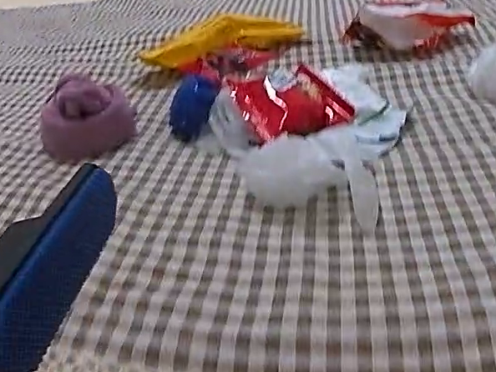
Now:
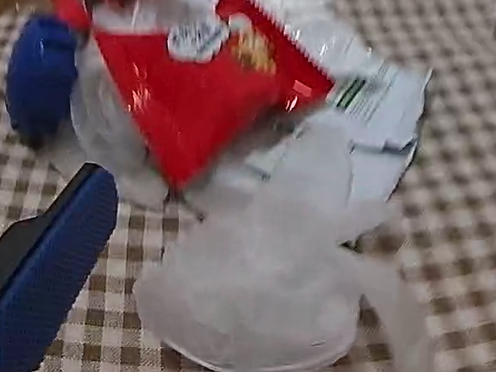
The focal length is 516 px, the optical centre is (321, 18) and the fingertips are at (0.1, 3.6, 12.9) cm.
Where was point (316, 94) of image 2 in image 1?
[345, 116]
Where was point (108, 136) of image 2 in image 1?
[230, 130]
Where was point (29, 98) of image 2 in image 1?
[189, 107]
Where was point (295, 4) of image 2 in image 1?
[340, 78]
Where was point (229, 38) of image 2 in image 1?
[296, 84]
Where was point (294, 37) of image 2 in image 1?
[334, 89]
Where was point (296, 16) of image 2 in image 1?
[339, 83]
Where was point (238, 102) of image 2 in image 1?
[299, 112]
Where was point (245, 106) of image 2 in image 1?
[303, 116]
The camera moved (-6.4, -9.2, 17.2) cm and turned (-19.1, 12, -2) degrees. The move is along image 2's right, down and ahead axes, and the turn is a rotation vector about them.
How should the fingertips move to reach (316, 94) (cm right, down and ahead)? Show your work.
In image 1: (345, 116)
Lens distortion: small
Corrected for the turn = (345, 116) rotated by (19.1, -12, 2) degrees = (235, -59)
Disparity in y = -59 - 94 = -153 px
Pixels from centre = -59 - 18 = -77 px
Depth = (focal length * move down - pixels from centre * move ahead) / disparity = (516 * (-9.2) - (-77) * 17.2) / (-153) = (-4747.2 - (-1324.4)) / (-153) = -3422.8 / (-153) = 22.4 cm
Right of the camera = (x - centre x) * depth / focal length = (316 - 321) * 22.4 / 516 = -0.2 cm
Down from the camera = (y - centre y) * depth / focal length = (94 - 18) * 22.4 / 516 = 3.3 cm
From the fingertips = (right, down, depth) - fingertips = (-0.2, 3.3, 22.4) - (0.1, 3.6, 12.9) = (-0.3, -0.3, 9.5) cm
Would the fingertips close on that exact spot? no
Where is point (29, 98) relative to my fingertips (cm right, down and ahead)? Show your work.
In image 1: (189, 107)
Lens distortion: noticeable, but triangulation still works here
Corrected for the turn = (189, 107) rotated by (19.1, -12, 2) degrees = (64, -74)
Disparity in y = -74 - 98 = -172 px
Pixels from centre = -74 - 18 = -92 px
Depth = (focal length * move down - pixels from centre * move ahead) / disparity = (516 * (-9.2) - (-92) * 17.2) / (-172) = (-4747.2 - (-1582.4)) / (-172) = -3164.8 / (-172) = 18.4 cm
Right of the camera ≈ -11.9 cm
Down from the camera ≈ 3.3 cm
From the fingertips = (right, down, depth) - fingertips = (-11.9, 3.3, 18.4) - (0.1, 3.6, 12.9) = (-12.0, -0.3, 5.5) cm
Would the fingertips close on that exact spot? no
